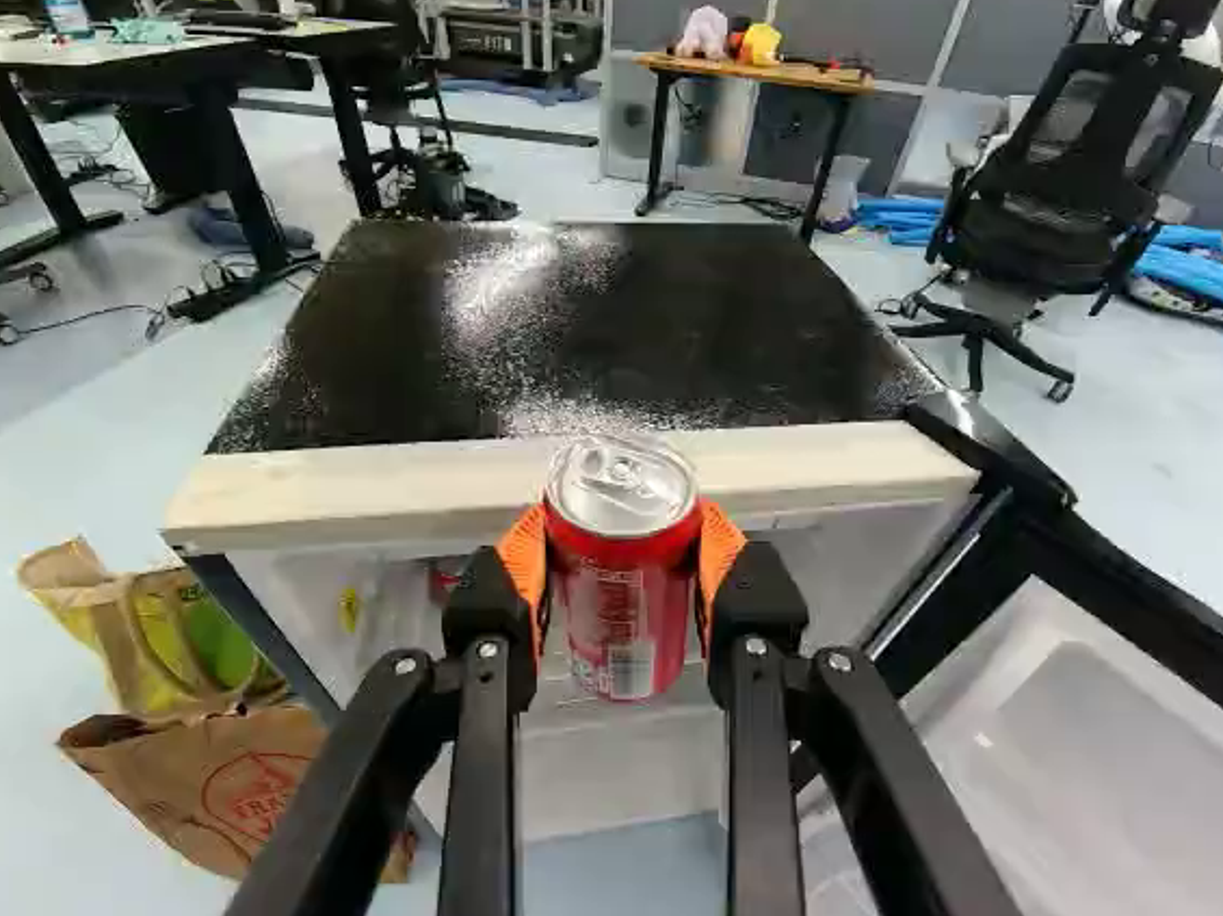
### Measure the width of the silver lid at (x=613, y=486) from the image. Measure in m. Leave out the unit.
0.050

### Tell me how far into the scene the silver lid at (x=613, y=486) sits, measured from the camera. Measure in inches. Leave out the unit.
6.9

